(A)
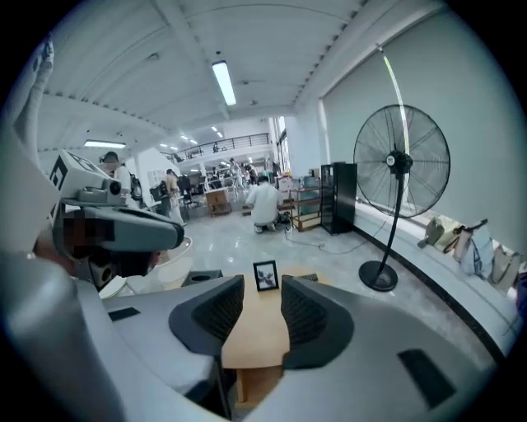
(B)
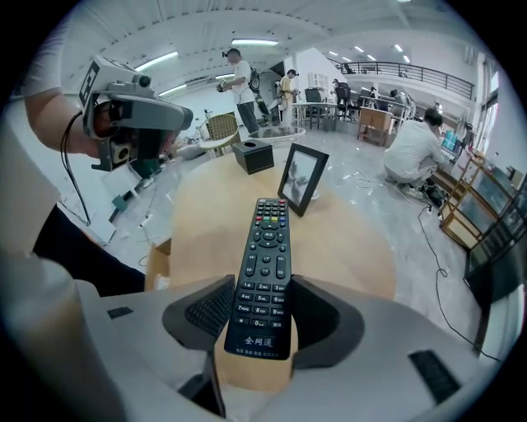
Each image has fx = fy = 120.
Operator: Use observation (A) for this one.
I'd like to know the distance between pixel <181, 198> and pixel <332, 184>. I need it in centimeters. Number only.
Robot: 418
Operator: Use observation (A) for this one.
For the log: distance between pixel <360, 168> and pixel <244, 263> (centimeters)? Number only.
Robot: 228
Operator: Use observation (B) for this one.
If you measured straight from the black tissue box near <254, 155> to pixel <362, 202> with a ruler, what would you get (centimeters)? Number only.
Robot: 101
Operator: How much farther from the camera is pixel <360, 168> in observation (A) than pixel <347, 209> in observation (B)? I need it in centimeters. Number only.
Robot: 135
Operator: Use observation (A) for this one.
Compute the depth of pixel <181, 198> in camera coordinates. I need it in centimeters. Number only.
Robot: 356
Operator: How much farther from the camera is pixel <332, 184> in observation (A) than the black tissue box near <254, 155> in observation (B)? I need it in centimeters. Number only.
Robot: 114
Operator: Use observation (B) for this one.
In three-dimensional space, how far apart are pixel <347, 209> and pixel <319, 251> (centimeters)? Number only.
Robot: 15
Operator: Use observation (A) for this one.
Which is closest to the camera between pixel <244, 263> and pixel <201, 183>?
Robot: pixel <244, 263>
